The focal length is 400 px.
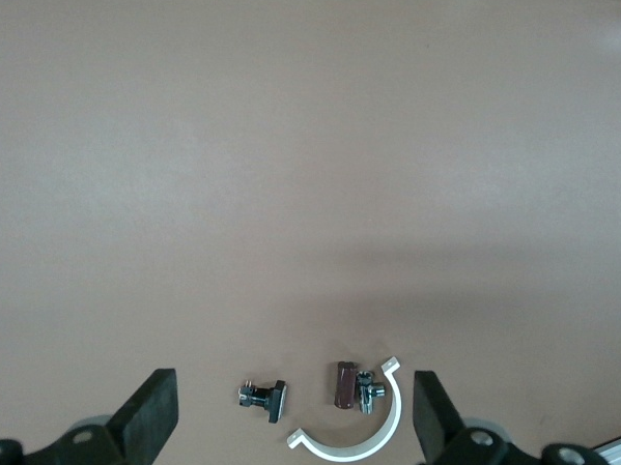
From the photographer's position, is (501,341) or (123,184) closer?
(123,184)

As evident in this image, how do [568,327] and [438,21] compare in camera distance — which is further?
[568,327]

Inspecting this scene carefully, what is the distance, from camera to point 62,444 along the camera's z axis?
0.10 metres

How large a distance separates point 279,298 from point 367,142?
257 mm

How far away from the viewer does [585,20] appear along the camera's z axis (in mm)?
593

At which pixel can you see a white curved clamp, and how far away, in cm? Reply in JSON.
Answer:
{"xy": [376, 442], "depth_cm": 58.0}

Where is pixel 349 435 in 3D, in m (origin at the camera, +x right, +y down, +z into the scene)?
(0.060, 0.307, 0.596)

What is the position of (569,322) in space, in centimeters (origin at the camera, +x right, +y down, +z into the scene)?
(40.8, 14.2, 61.5)

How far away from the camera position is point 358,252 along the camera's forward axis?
0.58 meters

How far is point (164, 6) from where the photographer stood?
0.55 meters

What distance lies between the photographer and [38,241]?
548 millimetres

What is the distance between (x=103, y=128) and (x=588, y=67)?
2.325 ft

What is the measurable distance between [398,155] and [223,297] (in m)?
0.32

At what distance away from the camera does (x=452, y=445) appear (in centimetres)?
10.4

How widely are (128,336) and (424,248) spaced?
1.451 feet

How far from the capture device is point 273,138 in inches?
22.25

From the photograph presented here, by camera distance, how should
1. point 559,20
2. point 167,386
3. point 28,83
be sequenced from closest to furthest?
point 167,386
point 28,83
point 559,20

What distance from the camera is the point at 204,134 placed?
0.56 m
